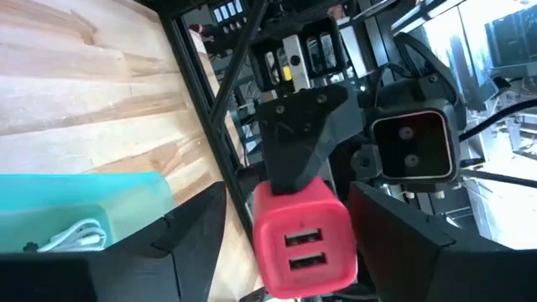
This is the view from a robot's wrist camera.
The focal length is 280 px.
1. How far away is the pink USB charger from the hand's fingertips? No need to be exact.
22 millimeters
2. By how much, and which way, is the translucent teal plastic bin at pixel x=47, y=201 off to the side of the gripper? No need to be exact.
left by 178 millimeters
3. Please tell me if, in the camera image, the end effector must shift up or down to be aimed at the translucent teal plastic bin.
down
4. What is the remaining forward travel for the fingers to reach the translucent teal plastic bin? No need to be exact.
84 millimeters
